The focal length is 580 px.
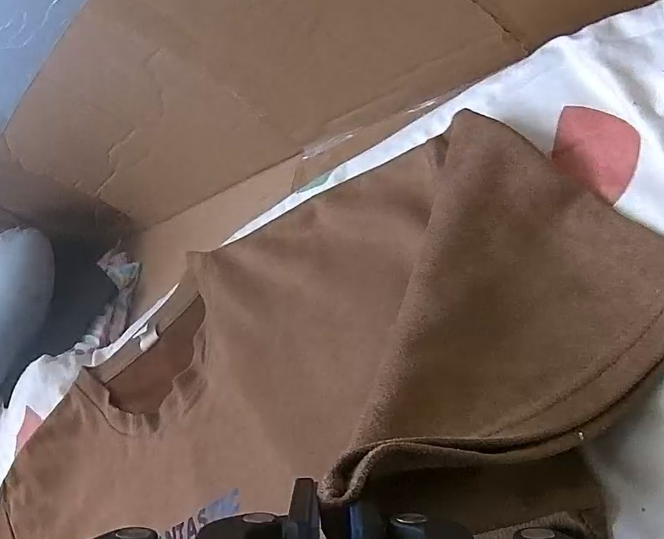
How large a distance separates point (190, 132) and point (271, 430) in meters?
0.29

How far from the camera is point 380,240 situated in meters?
0.33

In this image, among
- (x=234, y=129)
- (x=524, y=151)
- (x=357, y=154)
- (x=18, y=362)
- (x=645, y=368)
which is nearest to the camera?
(x=645, y=368)

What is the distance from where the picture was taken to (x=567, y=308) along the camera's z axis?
7.99 inches

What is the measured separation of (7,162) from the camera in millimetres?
585

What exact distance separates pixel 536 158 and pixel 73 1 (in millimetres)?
381

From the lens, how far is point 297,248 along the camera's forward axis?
382mm

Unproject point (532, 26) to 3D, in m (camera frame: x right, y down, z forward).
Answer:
(0.116, -0.146, 0.309)

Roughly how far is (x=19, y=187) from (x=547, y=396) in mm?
644

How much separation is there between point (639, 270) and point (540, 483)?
93mm

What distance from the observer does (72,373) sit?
0.56 m

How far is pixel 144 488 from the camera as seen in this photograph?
40.8 cm

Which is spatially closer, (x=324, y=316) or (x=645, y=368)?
(x=645, y=368)

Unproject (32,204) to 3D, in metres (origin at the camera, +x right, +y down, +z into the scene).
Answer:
(-0.372, -0.092, 0.659)

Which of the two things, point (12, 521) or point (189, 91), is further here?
point (12, 521)

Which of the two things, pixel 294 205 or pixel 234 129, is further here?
pixel 234 129

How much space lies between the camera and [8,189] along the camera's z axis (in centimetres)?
63.0

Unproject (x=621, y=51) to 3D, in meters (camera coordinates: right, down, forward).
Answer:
(0.142, -0.114, 0.252)

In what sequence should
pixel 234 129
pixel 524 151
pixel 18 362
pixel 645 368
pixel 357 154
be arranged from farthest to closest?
pixel 18 362
pixel 234 129
pixel 357 154
pixel 524 151
pixel 645 368

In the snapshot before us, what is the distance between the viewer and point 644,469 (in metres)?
0.18

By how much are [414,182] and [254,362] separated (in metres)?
0.15

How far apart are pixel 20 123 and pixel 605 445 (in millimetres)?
573

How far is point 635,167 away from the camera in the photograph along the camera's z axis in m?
0.23
